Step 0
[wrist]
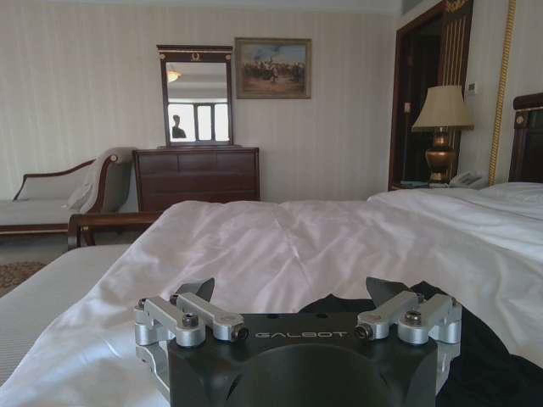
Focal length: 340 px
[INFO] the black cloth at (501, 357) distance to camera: 0.41 metres
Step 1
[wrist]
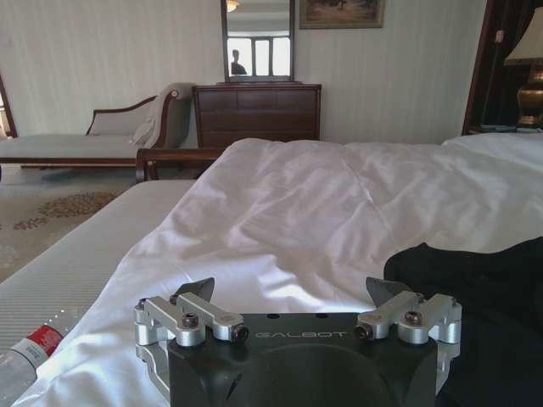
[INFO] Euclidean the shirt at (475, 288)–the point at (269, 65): 3.27 metres
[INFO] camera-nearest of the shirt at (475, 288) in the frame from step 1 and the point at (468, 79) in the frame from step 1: The shirt at (475, 288) in the frame from step 1
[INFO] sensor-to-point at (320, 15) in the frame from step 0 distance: 3.47 metres
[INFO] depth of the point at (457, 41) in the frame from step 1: 3.23 metres
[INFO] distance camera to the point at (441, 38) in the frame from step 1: 3.22 metres
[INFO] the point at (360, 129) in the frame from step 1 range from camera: 3.55 metres
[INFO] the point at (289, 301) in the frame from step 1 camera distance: 0.45 metres
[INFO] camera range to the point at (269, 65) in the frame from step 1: 3.31 metres
